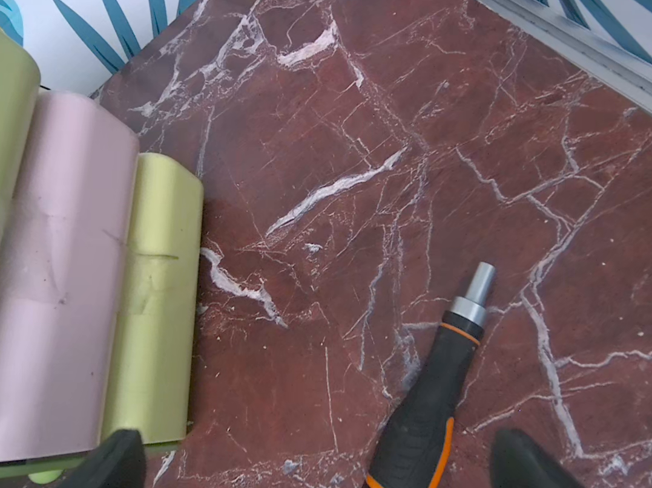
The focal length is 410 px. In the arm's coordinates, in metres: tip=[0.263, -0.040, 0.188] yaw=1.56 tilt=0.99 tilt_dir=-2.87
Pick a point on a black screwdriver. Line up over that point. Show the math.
Black screwdriver: at (411, 455)
Spot straight below the gripper: (423, 444)
Offset right in the image ≈ -0.007 m
Offset up in the image ≈ -0.005 m
Image right, in the arm's axes = (cos(yaw), sin(yaw)) = (cos(1.56), sin(1.56)) = (0.011, 1.000)
Image up, in the arm's axes = (-sin(yaw), cos(yaw)) = (-1.000, 0.011)
Move = offset right × image right + offset up × image up = -0.007 × (0.011, 1.000) + (-0.005) × (-1.000, 0.011) = (0.005, -0.007) m
Goal = tip + move = (0.263, -0.040) + (0.005, -0.007) = (0.268, -0.047) m
Length of the move = √(0.005² + (-0.007)²) = 0.009 m
Lined up already (within 0.02 m)? 0.009 < 0.02, so yes
